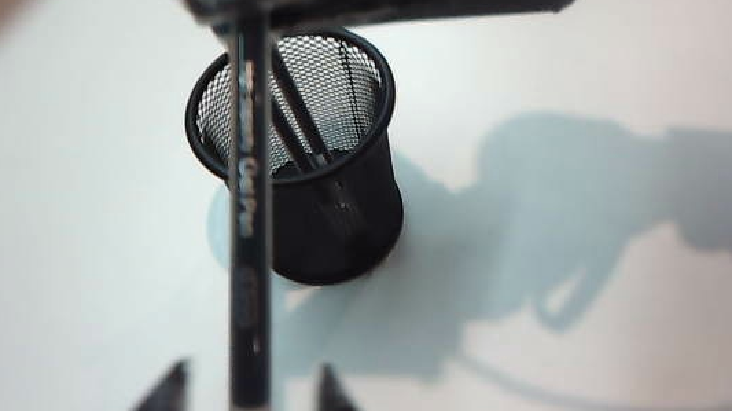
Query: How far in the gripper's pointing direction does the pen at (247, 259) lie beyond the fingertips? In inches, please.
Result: Estimated 1 inch.
